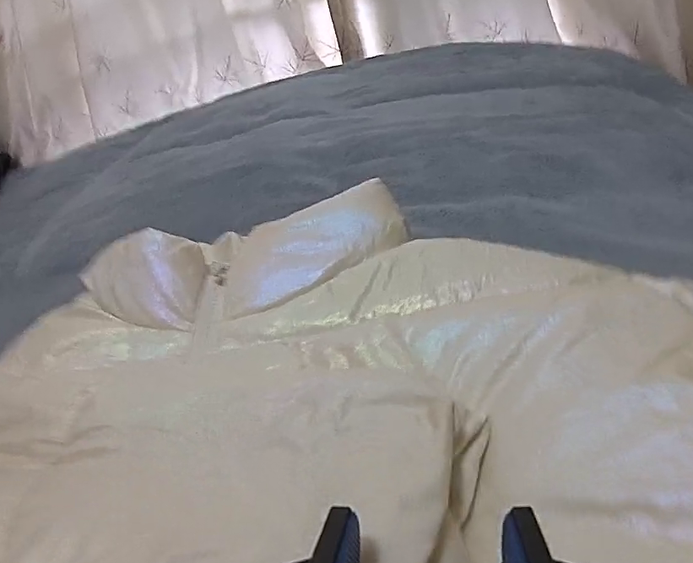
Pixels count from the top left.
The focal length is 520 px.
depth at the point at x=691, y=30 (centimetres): 82.2
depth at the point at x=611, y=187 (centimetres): 39.7
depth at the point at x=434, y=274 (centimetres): 28.9
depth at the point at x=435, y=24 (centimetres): 105.9
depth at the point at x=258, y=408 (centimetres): 20.6
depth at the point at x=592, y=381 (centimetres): 17.0
